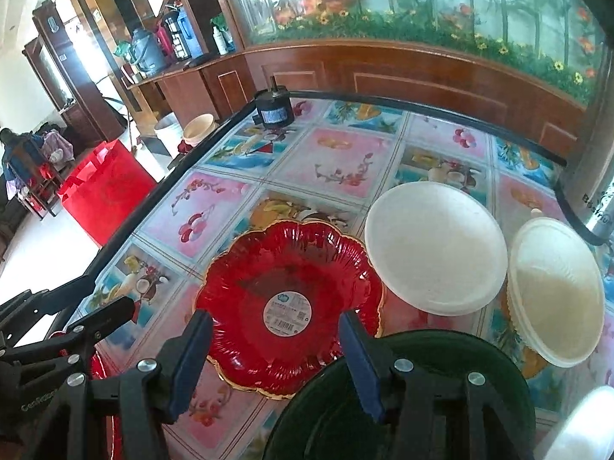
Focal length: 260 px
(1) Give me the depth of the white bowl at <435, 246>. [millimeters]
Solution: 223 mm
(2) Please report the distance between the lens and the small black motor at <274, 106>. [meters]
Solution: 0.383 m
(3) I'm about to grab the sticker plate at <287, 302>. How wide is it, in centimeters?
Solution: 4.4 cm
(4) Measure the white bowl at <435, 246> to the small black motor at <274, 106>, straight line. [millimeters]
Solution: 317 mm
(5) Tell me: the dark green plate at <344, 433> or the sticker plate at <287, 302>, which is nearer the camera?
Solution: the dark green plate
